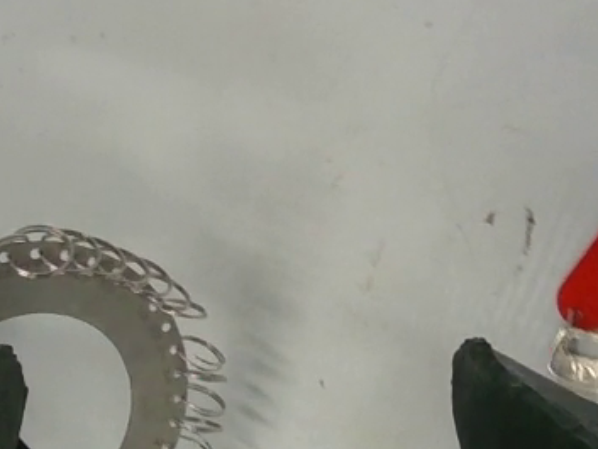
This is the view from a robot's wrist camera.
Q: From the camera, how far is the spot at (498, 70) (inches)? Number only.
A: 12.3
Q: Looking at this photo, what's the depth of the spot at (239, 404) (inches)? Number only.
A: 14.2
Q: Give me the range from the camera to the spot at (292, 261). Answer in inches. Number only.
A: 14.1
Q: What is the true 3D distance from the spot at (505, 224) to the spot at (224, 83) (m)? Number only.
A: 0.182
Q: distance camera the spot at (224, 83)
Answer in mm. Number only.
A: 408
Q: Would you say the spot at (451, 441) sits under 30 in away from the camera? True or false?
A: true
